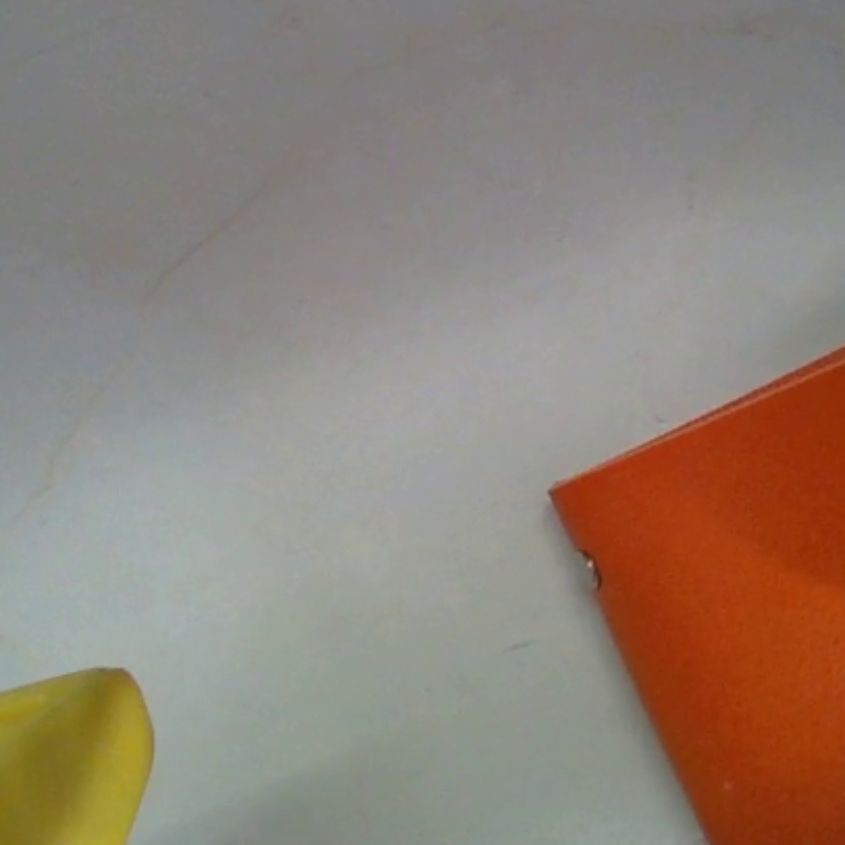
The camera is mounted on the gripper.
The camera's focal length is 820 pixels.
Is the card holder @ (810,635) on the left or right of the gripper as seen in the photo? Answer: Looks like right.
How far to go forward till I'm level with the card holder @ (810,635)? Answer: About 3.1 centimetres, forward only.
